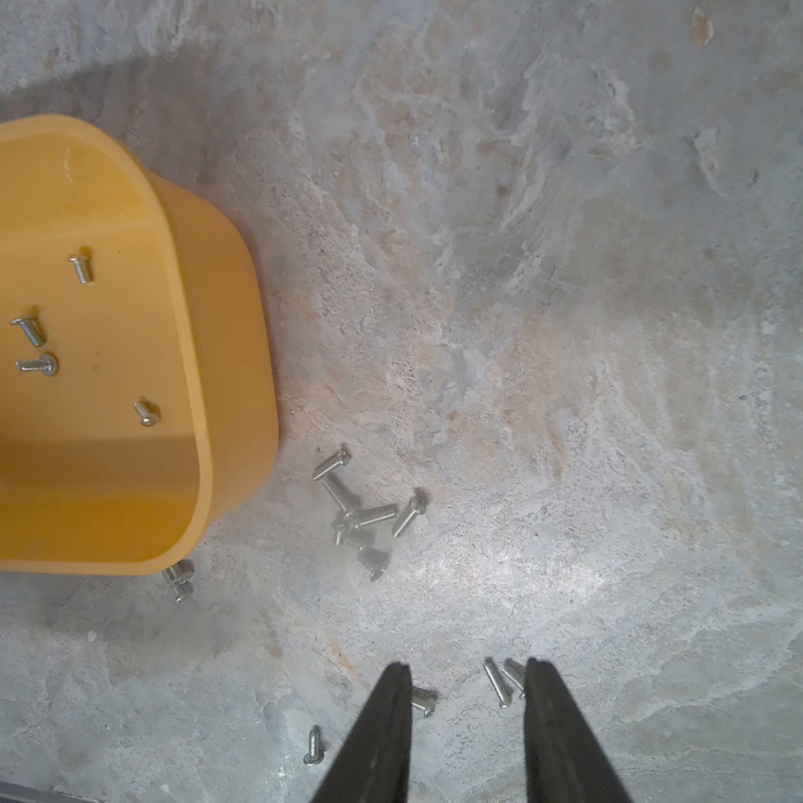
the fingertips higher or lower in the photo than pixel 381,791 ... Higher.
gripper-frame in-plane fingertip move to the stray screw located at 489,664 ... It's 1 centimeter to the right and 12 centimeters down in the gripper's frame.
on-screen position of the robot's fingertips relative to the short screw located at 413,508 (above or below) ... Below.
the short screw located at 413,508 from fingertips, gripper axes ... The TCP reaches the short screw located at 413,508 after a tool-frame translation of 3 centimeters left, 5 centimeters down and 12 centimeters forward.
